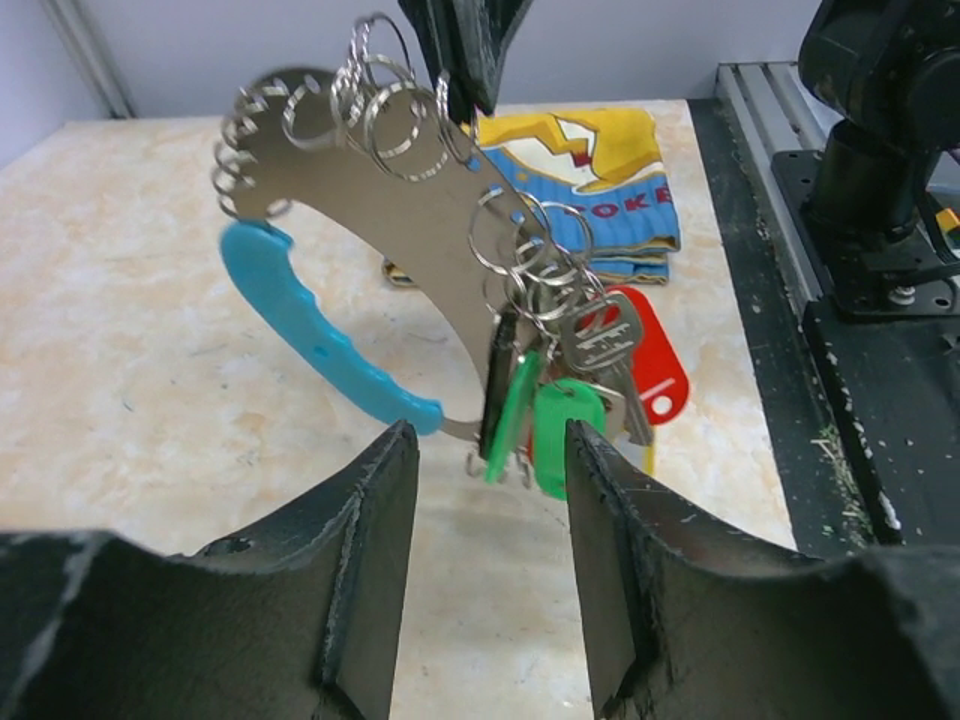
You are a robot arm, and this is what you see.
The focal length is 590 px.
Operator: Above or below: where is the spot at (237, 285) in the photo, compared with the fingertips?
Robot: Above.
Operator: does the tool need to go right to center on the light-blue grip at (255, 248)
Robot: No.
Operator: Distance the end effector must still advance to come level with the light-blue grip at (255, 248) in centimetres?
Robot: Roughly 5.7cm.
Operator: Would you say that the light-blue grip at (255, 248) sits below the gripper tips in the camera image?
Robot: No.
